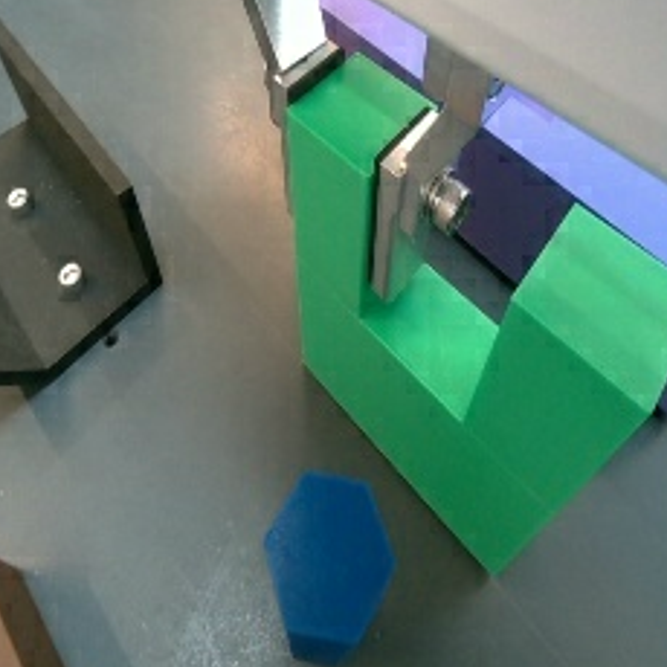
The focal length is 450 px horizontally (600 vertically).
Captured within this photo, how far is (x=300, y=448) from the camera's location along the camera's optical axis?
0.188m

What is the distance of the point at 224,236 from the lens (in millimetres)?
231

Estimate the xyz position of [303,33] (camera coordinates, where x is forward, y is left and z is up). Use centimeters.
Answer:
(12.7, 0.9, 6.4)

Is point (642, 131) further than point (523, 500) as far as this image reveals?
No

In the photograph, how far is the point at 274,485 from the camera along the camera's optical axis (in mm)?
181

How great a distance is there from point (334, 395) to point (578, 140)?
132mm

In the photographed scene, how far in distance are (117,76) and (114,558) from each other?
0.221 m

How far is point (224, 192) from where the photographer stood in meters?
0.243

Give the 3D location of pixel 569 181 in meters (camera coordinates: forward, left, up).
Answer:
(0.182, -0.095, 0.046)

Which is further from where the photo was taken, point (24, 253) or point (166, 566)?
point (24, 253)

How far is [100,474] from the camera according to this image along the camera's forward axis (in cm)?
17.9

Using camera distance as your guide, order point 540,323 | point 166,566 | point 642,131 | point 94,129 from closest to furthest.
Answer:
point 642,131 → point 540,323 → point 166,566 → point 94,129

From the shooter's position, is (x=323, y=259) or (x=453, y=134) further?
(x=323, y=259)

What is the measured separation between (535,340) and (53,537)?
0.574 feet

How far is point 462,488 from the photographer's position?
6.02 inches

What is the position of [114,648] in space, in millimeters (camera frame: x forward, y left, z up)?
(156, 76, -82)

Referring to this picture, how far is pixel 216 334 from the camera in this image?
0.681 feet

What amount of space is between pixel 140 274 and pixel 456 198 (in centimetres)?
15.5

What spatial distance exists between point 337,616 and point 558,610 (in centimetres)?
13.3

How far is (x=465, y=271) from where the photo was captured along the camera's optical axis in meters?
0.229

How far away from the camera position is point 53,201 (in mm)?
226

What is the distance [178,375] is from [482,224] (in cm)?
15.2

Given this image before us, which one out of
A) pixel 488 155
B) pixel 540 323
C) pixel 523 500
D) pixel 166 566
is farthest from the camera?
pixel 488 155
